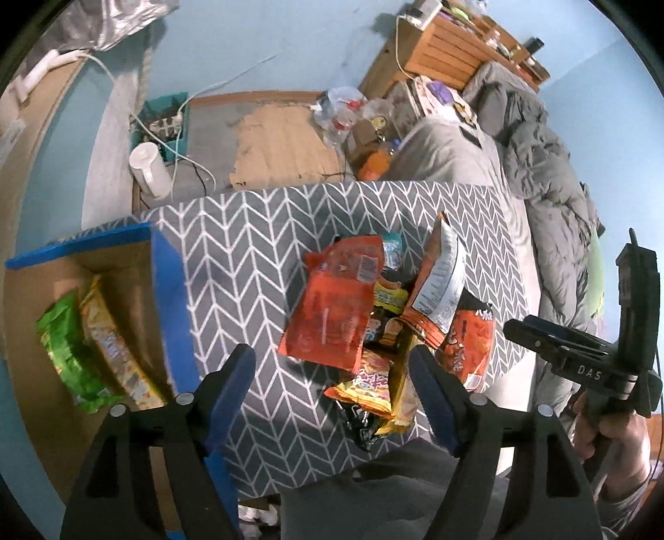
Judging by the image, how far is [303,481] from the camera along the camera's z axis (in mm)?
253

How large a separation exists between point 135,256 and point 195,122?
1.17 metres

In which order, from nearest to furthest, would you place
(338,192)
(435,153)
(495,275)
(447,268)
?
1. (447,268)
2. (338,192)
3. (495,275)
4. (435,153)

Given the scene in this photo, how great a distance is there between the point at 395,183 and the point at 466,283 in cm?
20.5

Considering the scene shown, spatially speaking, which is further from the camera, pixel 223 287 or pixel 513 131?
pixel 513 131

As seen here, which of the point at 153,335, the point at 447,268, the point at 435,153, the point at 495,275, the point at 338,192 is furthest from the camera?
the point at 435,153

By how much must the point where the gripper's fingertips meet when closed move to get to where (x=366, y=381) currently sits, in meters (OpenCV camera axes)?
(0.037, 0.068, 0.113)

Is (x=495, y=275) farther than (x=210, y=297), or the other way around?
(x=495, y=275)

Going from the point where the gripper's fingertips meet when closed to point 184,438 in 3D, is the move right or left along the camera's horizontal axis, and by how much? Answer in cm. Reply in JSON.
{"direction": "left", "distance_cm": 4.1}

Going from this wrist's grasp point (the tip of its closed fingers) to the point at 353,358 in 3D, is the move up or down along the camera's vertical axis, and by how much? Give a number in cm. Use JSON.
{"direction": "down", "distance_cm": 4.0}

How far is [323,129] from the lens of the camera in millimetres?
1153

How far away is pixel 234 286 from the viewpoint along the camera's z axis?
0.27 metres

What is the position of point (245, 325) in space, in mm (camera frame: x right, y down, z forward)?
(-94, 50, 271)

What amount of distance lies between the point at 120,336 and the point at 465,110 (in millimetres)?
1463

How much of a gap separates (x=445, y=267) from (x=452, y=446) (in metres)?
0.25

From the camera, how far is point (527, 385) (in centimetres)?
84.9

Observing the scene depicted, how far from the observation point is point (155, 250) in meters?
0.16

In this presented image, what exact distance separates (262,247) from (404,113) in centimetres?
105.8

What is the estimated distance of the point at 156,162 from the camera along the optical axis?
26.70 inches

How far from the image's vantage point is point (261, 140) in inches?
41.46

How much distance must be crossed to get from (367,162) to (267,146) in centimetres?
47.5

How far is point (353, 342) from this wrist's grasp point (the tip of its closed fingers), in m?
0.11

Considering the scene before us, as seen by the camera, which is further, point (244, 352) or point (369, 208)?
point (369, 208)

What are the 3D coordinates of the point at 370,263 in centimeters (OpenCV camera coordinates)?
(4.2, -1.7, 26.3)

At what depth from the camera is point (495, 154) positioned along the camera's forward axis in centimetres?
97.0

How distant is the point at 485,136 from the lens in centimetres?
97.8

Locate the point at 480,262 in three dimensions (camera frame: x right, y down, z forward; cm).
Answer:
(27.8, -3.2, 41.0)
